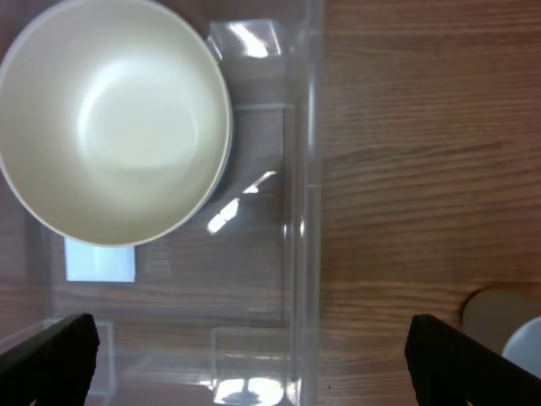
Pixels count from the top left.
Question: Distance, please: fingertips to the white bowl at <112, 107>.
Answer: approximately 25.4 centimeters

Question: what sideways move puts the gripper in line with the container at <200, 298>?
Answer: left: 4.5 centimeters

Question: Along the approach direction, how far is the container at <200, 298> past the fingertips?
Answer: approximately 20.7 centimeters

